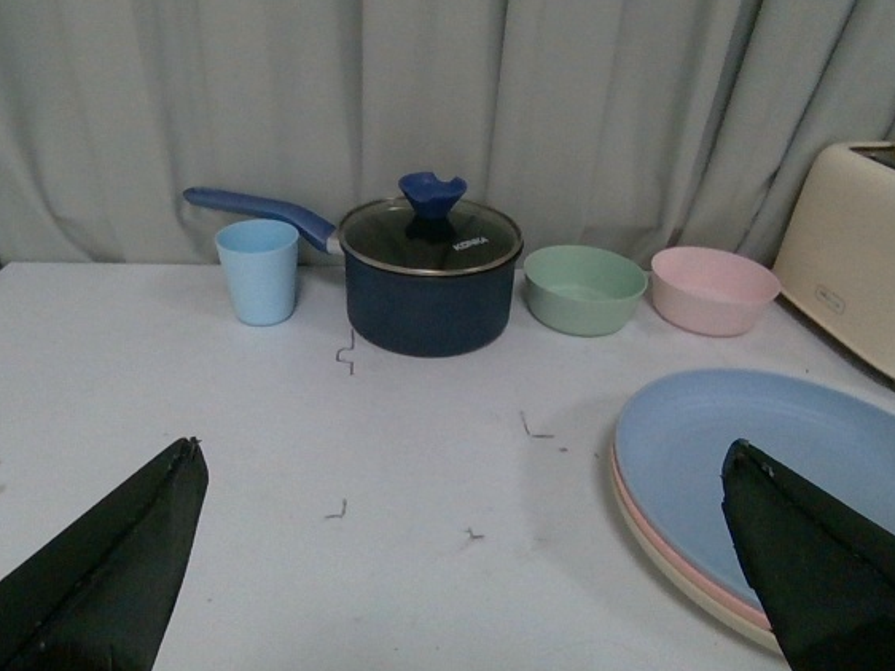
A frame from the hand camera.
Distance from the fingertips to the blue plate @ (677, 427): 16.8 inches.
